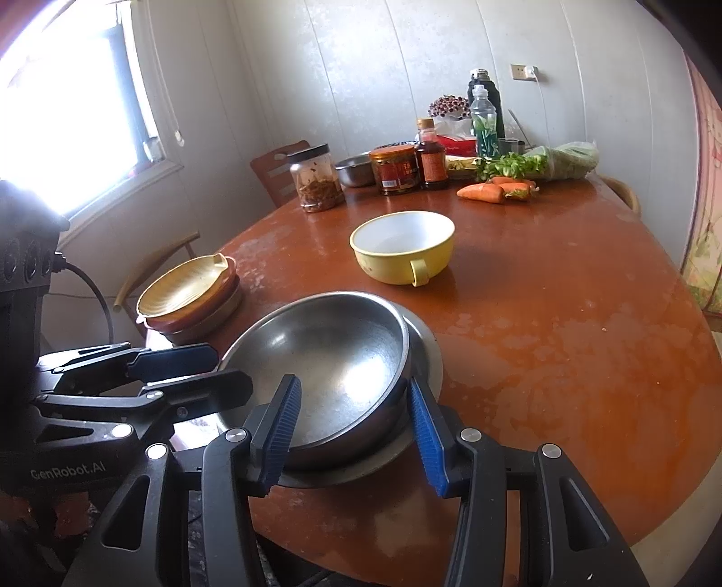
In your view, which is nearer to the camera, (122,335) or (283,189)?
(122,335)

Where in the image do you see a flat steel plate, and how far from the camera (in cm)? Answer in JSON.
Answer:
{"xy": [427, 348], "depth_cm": 14.8}

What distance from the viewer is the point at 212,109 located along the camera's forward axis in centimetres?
100.1

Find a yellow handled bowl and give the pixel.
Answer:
(402, 246)

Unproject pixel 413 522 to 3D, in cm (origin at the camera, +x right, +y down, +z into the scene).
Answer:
(3.2, 11.8, 11.9)

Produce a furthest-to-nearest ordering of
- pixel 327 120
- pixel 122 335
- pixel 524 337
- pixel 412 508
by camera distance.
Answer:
pixel 327 120, pixel 122 335, pixel 524 337, pixel 412 508

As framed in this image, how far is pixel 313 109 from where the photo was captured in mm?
1195

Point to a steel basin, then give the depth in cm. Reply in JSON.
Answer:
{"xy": [354, 170], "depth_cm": 62.3}

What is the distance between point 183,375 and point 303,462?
96 millimetres

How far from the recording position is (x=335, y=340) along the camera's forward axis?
0.182 meters

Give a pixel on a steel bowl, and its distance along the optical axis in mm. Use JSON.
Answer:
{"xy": [330, 361], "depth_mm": 174}

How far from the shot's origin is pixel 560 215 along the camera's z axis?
0.346m

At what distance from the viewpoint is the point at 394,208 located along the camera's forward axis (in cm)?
48.7

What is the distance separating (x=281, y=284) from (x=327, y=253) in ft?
0.277

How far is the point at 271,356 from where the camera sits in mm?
180

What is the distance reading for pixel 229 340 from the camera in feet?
0.947

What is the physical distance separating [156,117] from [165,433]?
1375 millimetres

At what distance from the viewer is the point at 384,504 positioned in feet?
0.432

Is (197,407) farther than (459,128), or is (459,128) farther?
(459,128)

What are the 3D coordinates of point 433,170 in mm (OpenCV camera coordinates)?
(157, -279, 497)

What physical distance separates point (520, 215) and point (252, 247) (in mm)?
484
